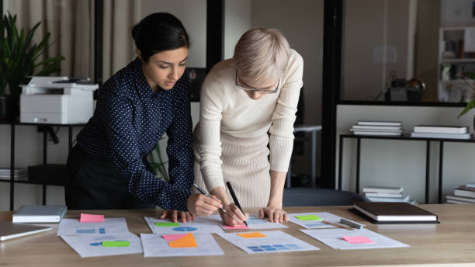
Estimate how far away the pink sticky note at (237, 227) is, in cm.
161.9
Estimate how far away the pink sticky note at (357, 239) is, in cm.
148.5
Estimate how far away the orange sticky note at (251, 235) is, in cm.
152.3
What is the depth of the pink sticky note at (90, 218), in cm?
167.8
